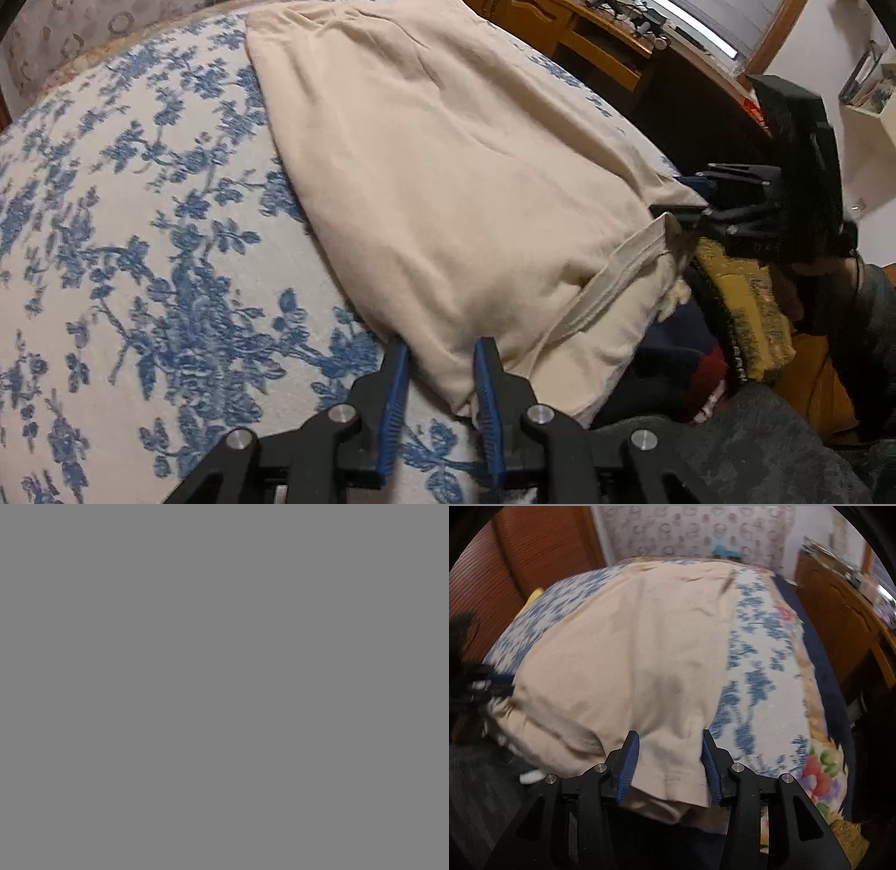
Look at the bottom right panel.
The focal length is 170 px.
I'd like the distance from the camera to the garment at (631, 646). 17.1 centimetres.
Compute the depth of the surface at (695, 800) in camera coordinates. 8.5 centimetres.
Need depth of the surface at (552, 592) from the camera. 39.2 centimetres.
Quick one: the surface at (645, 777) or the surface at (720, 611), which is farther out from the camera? The surface at (720, 611).
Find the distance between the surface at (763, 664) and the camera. 15.6 centimetres.
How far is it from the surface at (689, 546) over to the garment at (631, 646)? 218.3 centimetres.
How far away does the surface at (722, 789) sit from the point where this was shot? 6.5 centimetres.
